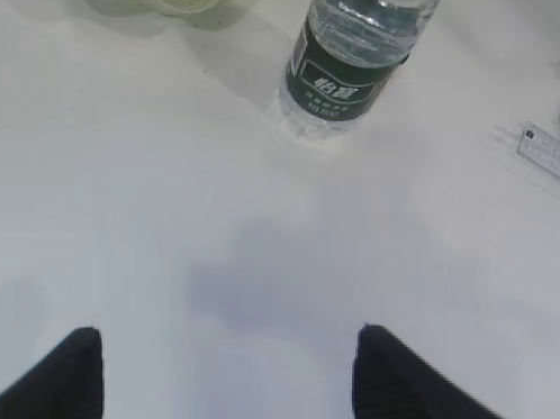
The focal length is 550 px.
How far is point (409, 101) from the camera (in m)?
0.38
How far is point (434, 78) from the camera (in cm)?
38.9
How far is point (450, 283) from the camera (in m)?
0.34
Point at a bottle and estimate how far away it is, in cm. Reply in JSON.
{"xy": [369, 15], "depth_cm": 26.5}
